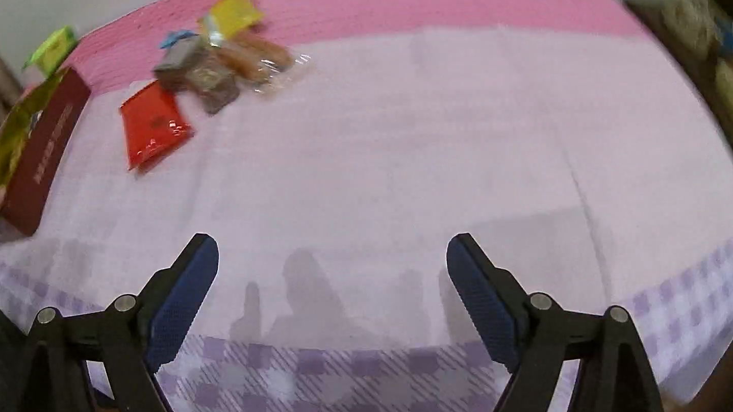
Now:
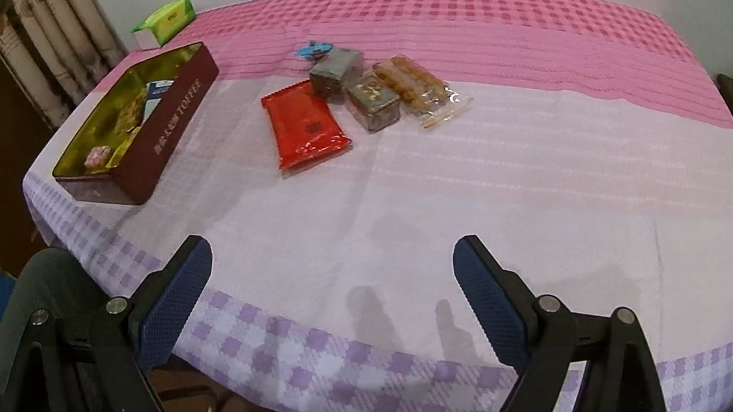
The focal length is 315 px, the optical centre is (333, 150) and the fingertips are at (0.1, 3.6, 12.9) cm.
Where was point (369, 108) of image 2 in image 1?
[202, 89]
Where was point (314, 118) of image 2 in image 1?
[159, 114]
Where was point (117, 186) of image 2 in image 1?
[9, 222]
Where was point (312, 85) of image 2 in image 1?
[160, 82]
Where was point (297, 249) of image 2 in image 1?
[151, 248]
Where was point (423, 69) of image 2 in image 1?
[263, 40]
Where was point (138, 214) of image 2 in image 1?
[31, 245]
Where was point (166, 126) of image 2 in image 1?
[43, 154]
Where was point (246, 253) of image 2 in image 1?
[111, 261]
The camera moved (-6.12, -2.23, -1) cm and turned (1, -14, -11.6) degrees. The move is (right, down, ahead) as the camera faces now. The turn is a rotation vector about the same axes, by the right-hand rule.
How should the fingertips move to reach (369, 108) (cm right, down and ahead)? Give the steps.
Match in image 1: (202, 89)
Lens distortion: too large to triangulate
Depth: about 25.6 cm
Right of the camera = (x - centre x) * depth / focal length = (369 - 333) * 25.6 / 315 = 2.9 cm
Down from the camera = (y - centre y) * depth / focal length = (108 - 150) * 25.6 / 315 = -3.4 cm
From the fingertips = (right, down, depth) - fingertips = (2.9, -3.4, 25.6) - (0.1, 3.6, 12.9) = (2.8, -7.0, 12.7) cm
Would closing now pinch that exact spot? no
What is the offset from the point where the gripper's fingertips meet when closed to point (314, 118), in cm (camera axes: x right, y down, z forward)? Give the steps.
Match in image 1: (159, 114)
Lens distortion: too large to triangulate
Depth: about 28.0 cm
Right of the camera = (x - centre x) * depth / focal length = (314 - 333) * 28.0 / 315 = -1.7 cm
Down from the camera = (y - centre y) * depth / focal length = (118 - 150) * 28.0 / 315 = -2.8 cm
From the fingertips = (right, down, depth) - fingertips = (-1.7, -2.8, 28.0) - (0.1, 3.6, 12.9) = (-1.8, -6.4, 15.1) cm
Would closing now pinch that exact spot? no
